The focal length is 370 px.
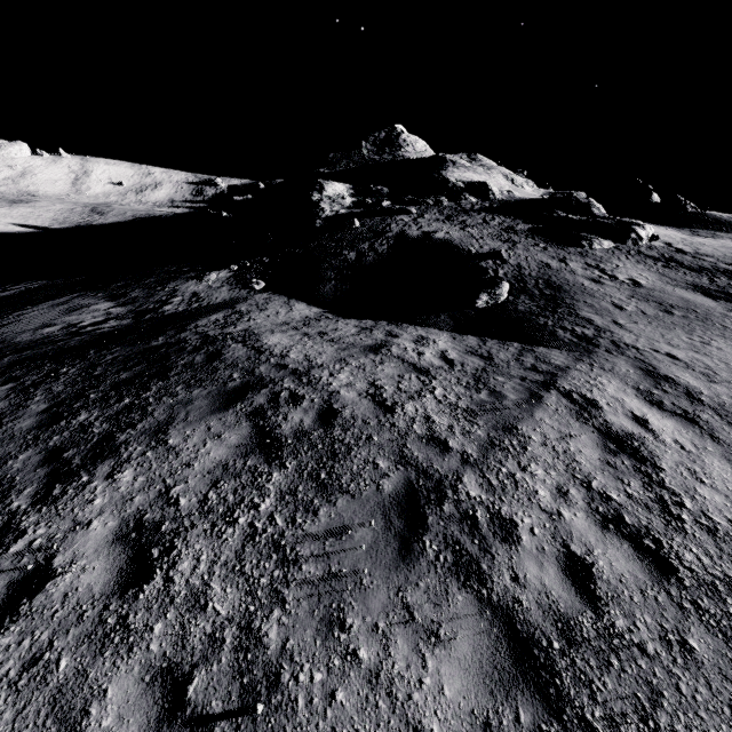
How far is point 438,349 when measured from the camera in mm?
10133

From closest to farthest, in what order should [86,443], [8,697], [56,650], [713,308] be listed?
1. [8,697]
2. [56,650]
3. [86,443]
4. [713,308]

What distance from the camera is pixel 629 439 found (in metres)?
6.31

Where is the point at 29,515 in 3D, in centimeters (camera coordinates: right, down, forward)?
(-411, 182, 446)

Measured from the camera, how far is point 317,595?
3771mm

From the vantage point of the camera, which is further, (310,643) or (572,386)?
(572,386)

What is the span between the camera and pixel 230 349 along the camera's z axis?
9.41 m

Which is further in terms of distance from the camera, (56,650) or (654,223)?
(654,223)

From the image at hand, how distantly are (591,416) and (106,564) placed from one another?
7.66 m

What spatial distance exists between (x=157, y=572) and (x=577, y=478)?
18.1ft

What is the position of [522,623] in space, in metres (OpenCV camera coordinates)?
(1.54, 2.55, 3.61)

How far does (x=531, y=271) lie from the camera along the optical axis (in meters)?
17.0

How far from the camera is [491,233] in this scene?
23.1 meters

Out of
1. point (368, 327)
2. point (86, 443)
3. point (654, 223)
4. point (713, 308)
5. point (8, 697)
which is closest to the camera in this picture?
point (8, 697)

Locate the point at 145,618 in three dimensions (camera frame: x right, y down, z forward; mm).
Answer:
(-2127, 2436, 3535)

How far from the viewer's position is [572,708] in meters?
3.09

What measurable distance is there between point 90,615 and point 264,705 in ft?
6.34

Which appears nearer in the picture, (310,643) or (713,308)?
(310,643)

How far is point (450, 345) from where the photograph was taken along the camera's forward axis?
10523mm

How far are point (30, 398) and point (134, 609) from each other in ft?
19.4

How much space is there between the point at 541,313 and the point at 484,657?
36.9ft

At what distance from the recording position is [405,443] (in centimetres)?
580

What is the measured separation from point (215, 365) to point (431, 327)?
7101 millimetres
